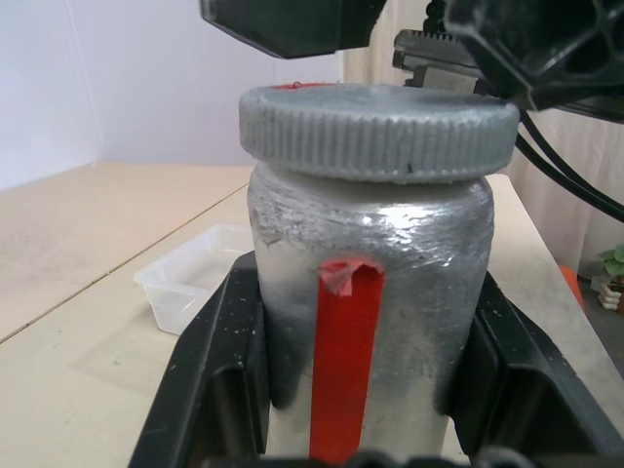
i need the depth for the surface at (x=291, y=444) about 7.7 cm
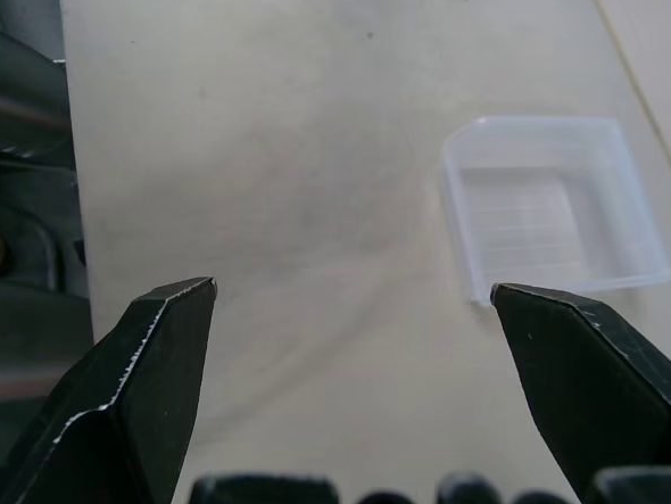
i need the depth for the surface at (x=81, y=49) about 23.9 cm
